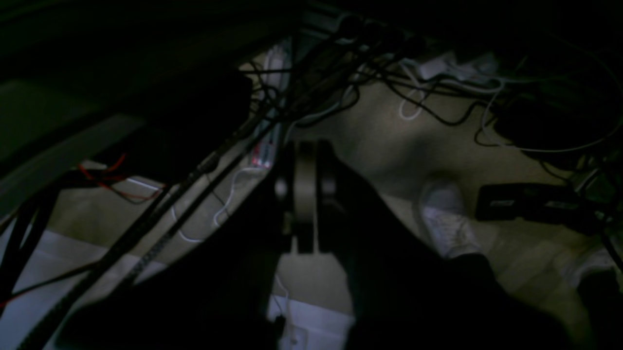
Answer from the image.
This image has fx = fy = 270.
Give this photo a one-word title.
Cables

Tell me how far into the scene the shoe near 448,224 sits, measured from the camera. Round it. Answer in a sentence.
The shoe near 448,224 is at a depth of 0.74 m.

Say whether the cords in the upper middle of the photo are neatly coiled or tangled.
They are tangled together in a loose mess.

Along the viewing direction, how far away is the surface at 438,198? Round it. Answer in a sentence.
Along the camera's viewing axis, the surface at 438,198 is 0.75 m out.

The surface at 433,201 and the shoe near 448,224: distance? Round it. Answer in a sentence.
A straight line from the surface at 433,201 to the shoe near 448,224 would be 0.07 m long.

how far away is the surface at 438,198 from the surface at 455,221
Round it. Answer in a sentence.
The surface at 438,198 lies at a distance from the surface at 455,221 of about 0.08 m.

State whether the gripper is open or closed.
The gripper looks closed, with its two fingertips almost touching.

